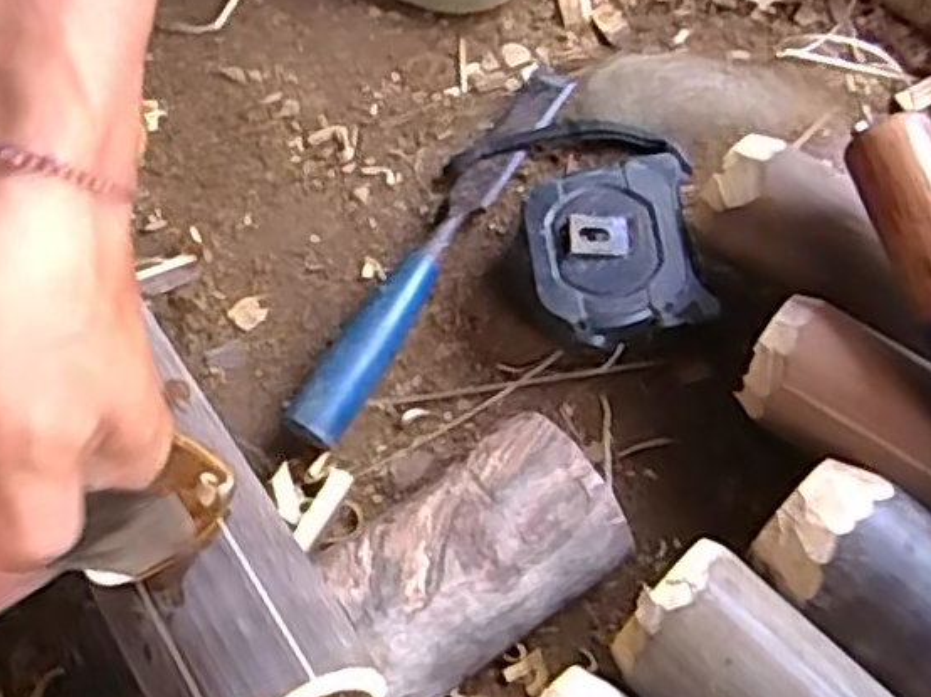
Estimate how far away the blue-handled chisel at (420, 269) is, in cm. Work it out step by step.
Opposite edges: (552, 73), (288, 460)
Physical size ≈ 22.2 cm
Size in pixels = √((552 - 288)² + (460 - 73)²) = 468 px
Focal length ≈ 1010 px
Distance = focal length · physical size / size in pixels = 1010 · 22.2 / 468 = 47.9 cm
